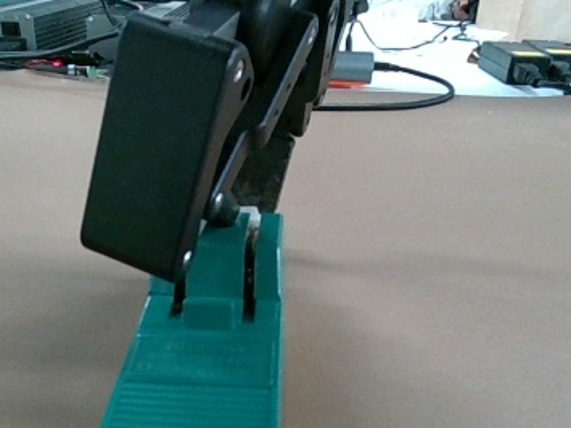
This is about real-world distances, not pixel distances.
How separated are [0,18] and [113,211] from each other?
623 millimetres

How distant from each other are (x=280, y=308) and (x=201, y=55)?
0.259 ft

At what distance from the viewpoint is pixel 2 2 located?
2.520 ft

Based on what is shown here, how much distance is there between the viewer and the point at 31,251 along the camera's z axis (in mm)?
282

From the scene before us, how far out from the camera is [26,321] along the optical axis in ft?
0.75

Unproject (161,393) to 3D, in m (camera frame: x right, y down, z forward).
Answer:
(-0.031, 0.046, 0.153)

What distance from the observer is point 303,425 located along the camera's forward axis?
0.19m

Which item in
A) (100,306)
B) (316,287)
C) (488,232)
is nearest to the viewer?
(100,306)

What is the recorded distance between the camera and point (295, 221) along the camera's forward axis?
329 millimetres

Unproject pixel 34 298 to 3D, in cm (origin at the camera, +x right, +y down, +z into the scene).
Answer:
(-10.2, 3.4, 24.6)

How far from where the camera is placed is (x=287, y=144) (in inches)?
9.27

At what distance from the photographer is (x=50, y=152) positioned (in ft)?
1.37

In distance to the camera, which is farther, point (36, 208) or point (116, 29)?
point (116, 29)

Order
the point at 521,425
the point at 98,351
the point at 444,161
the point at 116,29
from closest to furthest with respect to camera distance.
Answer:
the point at 521,425 < the point at 98,351 < the point at 444,161 < the point at 116,29

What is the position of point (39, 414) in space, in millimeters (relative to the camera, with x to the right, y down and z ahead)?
(-76, 62, 182)

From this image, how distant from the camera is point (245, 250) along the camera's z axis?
0.20 meters

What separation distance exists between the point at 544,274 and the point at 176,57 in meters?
0.20

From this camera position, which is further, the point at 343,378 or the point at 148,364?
the point at 343,378

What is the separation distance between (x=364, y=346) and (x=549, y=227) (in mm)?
160

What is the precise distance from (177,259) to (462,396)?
10.6 centimetres

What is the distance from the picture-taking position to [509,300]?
26.4cm

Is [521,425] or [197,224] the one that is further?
[521,425]

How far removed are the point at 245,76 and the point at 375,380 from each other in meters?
0.11
